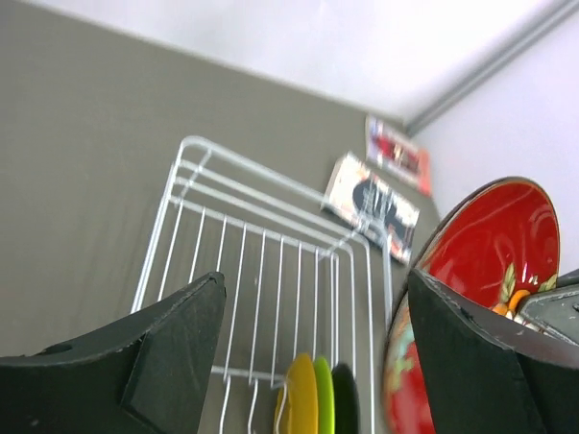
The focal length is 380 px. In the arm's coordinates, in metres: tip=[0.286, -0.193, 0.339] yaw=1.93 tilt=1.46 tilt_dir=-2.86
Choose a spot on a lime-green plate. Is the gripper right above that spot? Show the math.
Lime-green plate: pixel (327, 388)
Going straight down, the gripper lands at: (131, 391)
Offset right in the image ~ 0.153 m
Offset up in the image ~ 0.003 m
Image right, in the arm's axes = (cos(yaw), sin(yaw)) = (cos(1.93), sin(1.93)) = (-0.352, 0.936)
Image up, in the arm's axes = (-sin(yaw), cos(yaw)) = (-0.936, -0.352)
Move = offset right * image right + offset up * image up = 0.153 * (-0.352, 0.936) + 0.003 * (-0.936, -0.352) = (-0.057, 0.142) m
Goal = tip + move = (0.286, -0.193) + (-0.057, 0.142) = (0.229, -0.051) m
Distance to move = sqrt((-0.057)**2 + 0.142**2) = 0.153 m
Lined up (within 0.02 m)? 0.153 >= 0.02, so no
